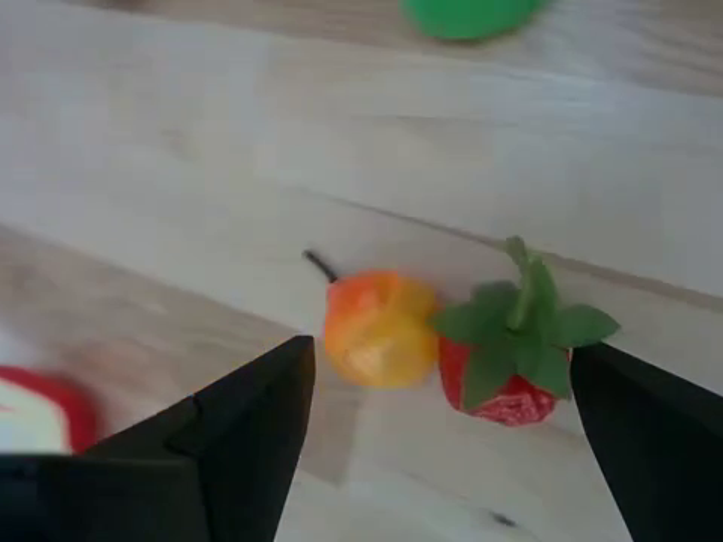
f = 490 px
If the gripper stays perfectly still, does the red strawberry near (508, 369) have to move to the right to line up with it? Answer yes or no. no
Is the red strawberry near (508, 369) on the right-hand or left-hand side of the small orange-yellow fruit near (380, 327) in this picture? right
